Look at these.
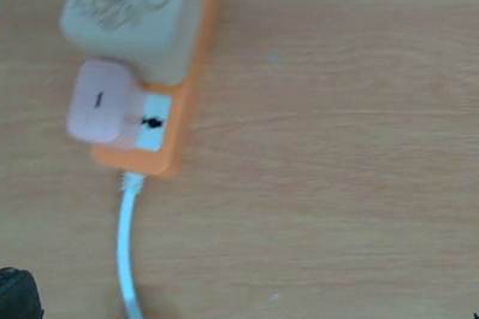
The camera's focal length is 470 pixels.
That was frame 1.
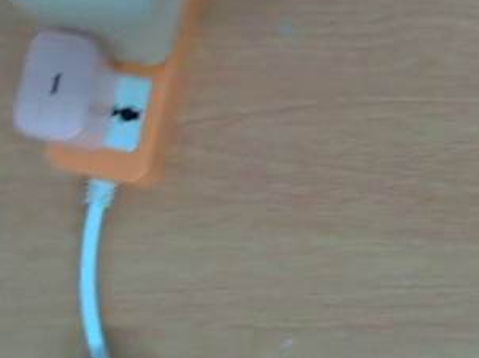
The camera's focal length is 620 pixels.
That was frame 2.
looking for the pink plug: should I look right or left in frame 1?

left

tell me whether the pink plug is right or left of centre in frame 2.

left

